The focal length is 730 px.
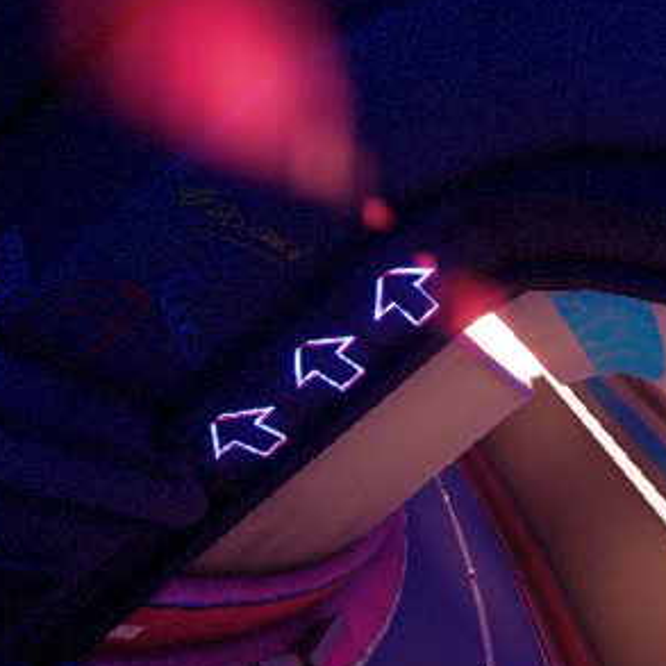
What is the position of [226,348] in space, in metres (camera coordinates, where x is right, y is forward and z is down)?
(-1.23, 8.97, 0.13)

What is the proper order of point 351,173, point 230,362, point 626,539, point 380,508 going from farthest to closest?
point 626,539 > point 380,508 > point 230,362 > point 351,173

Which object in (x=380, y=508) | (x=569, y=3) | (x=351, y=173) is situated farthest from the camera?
(x=380, y=508)

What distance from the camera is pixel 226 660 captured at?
15297 millimetres

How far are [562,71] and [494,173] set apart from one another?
1.81 meters

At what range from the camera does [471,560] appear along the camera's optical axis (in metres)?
34.6

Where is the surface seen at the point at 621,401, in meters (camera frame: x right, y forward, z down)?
(16.99, 41.82, 3.81)

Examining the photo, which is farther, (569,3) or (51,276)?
(51,276)

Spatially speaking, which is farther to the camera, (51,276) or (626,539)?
(626,539)

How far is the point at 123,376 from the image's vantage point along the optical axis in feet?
28.2

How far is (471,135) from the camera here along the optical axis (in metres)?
7.46

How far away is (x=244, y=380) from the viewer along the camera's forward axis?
9088 mm

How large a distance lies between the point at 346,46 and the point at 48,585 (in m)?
6.73

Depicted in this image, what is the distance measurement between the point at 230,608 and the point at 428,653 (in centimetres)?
1151

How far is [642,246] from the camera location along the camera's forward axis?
8281 mm

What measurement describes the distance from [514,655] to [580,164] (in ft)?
89.8

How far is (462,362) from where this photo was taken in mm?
12908

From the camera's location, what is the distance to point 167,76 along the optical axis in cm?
755

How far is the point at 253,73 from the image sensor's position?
266 inches

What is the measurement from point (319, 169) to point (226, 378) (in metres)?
2.86

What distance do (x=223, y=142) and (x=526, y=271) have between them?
475 centimetres

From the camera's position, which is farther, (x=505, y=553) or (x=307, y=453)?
(x=505, y=553)

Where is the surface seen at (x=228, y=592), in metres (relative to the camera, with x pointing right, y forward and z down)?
(-1.83, 14.37, 4.64)
